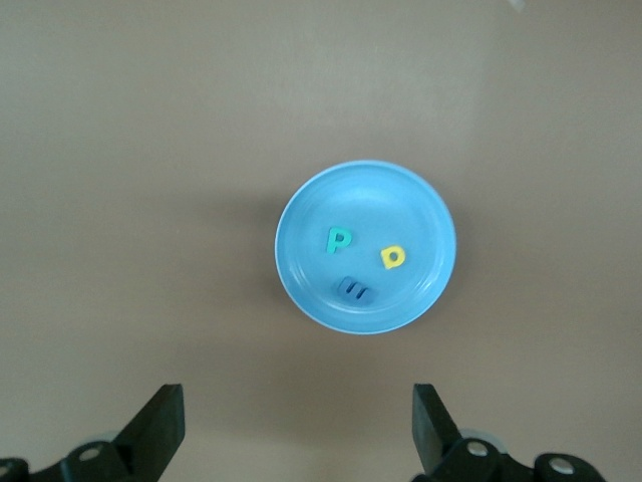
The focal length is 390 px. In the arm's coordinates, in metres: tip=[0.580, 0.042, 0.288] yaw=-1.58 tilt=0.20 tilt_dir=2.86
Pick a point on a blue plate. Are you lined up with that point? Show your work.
Blue plate: pixel (367, 186)
Going straight down, the gripper lands at: (328, 229)
Gap right in the picture ≈ 0.045 m
Gap up in the picture ≈ 0.047 m
Picture right, in the arm's axes = (cos(yaw), sin(yaw)) = (cos(-1.58), sin(-1.58)) = (-0.009, -1.000)
Picture up, in the arm's axes = (-sin(yaw), cos(yaw)) = (1.000, -0.009)
Move = gap right × picture right + gap up × picture up = 0.045 × (-0.009, -1.000) + 0.047 × (1.000, -0.009) = (0.047, -0.045) m
Goal = tip + move = (0.580, 0.042) + (0.047, -0.045) = (0.627, -0.003) m
Distance to move = √(0.047² + (-0.045)²) = 0.065 m
Lined up (within 0.02 m)? 0.065 ≥ 0.02, so no
